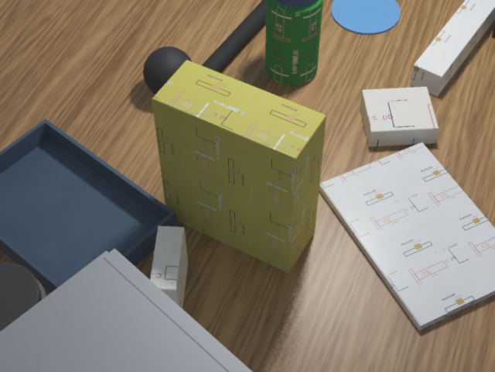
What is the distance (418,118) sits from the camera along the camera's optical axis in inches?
41.22

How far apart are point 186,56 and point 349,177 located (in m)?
0.26

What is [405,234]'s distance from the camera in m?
0.96

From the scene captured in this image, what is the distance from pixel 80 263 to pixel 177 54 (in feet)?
0.98

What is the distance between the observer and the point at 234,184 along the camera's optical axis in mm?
869

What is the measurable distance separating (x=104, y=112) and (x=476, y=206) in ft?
1.58

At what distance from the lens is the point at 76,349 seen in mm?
635

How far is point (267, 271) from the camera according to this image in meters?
0.94

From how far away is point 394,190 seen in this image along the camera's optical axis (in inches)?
39.39

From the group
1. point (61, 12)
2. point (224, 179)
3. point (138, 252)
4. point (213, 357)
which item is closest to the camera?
point (213, 357)

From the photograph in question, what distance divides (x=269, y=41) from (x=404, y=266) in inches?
13.53

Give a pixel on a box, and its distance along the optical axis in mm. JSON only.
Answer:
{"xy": [240, 163], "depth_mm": 838}

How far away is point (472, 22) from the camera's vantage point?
1.15 meters

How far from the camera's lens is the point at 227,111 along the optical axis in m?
0.83

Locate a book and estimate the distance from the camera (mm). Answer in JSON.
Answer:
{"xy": [418, 232], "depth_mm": 961}

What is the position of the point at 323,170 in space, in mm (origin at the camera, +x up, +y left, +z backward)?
(19, -93, -1033)

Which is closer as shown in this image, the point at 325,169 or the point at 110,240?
the point at 110,240

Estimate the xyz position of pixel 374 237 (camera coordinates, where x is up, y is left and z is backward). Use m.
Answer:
(-0.058, -0.144, -0.957)

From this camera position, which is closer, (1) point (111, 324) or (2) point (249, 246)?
(1) point (111, 324)
